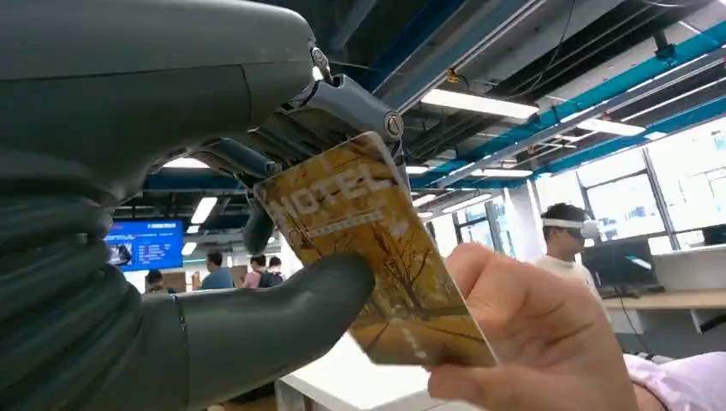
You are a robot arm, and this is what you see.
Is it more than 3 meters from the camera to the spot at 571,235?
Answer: no
